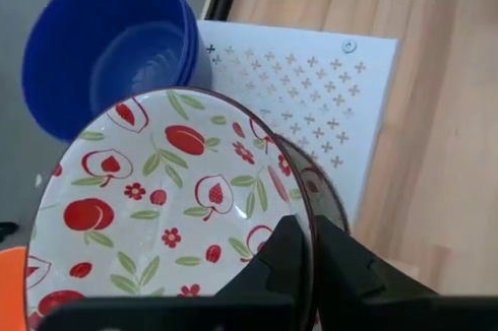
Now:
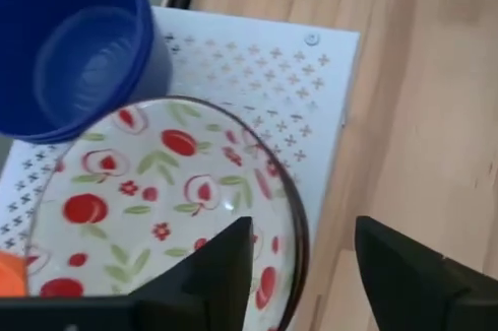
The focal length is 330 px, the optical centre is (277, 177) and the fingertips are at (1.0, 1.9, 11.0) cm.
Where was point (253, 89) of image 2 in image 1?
[291, 97]
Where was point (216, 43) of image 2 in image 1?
[255, 53]
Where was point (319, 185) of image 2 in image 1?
[355, 192]
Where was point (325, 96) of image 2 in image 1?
[362, 103]
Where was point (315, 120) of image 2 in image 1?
[352, 127]
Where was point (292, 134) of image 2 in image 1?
[328, 141]
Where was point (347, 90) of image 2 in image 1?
[384, 97]
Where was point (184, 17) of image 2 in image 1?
[224, 29]
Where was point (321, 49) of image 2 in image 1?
[358, 56]
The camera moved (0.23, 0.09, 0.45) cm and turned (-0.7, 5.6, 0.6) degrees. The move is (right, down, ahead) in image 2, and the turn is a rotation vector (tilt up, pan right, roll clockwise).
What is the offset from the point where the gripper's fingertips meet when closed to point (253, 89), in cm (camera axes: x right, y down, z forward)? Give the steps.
Same point in image 1: (291, 97)
Lens distortion: small
Without the rotation = (291, 97) rotated by (0.7, -5.6, -0.6) degrees = (258, 93)
Disparity in x = 258 − 253 = 5 px, too small to triangulate
Estimated depth ≈ 21.4 cm
Right of the camera = (x − centre x) × depth / focal length = (253 − 277) × 21.4 / 330 = -1.6 cm
Down from the camera = (y − centre y) × depth / focal length = (89 − 177) × 21.4 / 330 = -5.7 cm
From the fingertips = (right, down, depth) − fingertips = (-1.6, -5.7, 21.4) − (1.0, 1.9, 11.0) = (-2.6, -7.6, 10.4) cm
Would the fingertips close on that exact spot? no
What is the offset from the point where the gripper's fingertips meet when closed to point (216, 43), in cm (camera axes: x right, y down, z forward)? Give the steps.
Same point in image 1: (255, 53)
Lens distortion: small
Without the rotation = (255, 53) rotated by (0.7, -5.6, -0.6) degrees = (221, 47)
Disparity in x = 221 − 216 = 5 px, too small to triangulate
Estimated depth ≈ 22.4 cm
Right of the camera = (x − centre x) × depth / focal length = (216 − 277) × 22.4 / 330 = -4.1 cm
Down from the camera = (y − centre y) × depth / focal length = (43 − 177) × 22.4 / 330 = -9.1 cm
From the fingertips = (right, down, depth) − fingertips = (-4.1, -9.1, 22.4) − (1.0, 1.9, 11.0) = (-5.1, -11.0, 11.4) cm
Would the fingertips close on that exact spot? no
